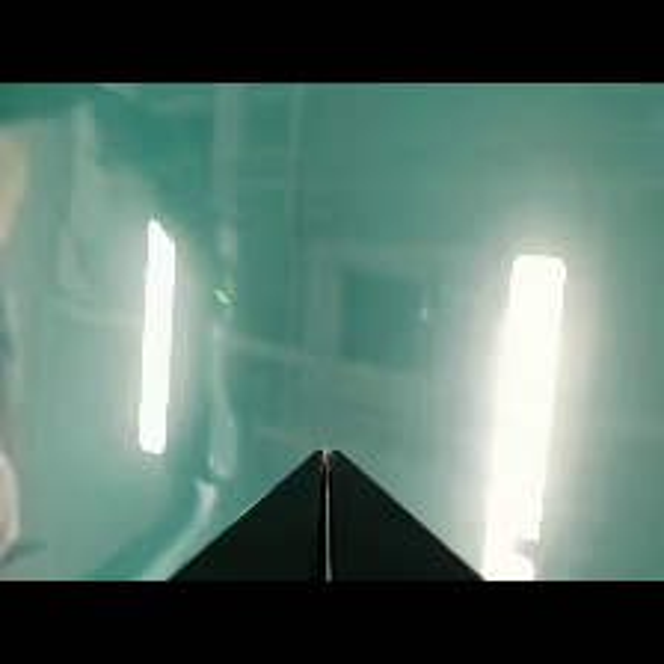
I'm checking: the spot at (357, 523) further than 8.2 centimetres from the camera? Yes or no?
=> yes
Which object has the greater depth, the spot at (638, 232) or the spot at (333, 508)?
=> the spot at (638, 232)
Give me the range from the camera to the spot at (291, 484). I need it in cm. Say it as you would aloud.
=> fourteen centimetres
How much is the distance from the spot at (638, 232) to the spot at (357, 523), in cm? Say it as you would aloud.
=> twenty-two centimetres
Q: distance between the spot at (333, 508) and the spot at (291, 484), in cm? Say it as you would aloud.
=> one centimetre
